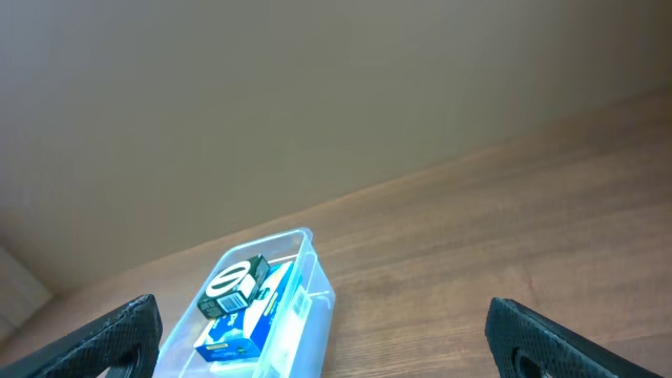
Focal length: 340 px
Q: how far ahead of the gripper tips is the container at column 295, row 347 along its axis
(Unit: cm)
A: roughly 15.9 centimetres
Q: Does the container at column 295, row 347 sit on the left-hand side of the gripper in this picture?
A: yes
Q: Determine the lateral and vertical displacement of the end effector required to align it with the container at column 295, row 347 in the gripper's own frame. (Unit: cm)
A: 3.7 centimetres left, 20.1 centimetres down
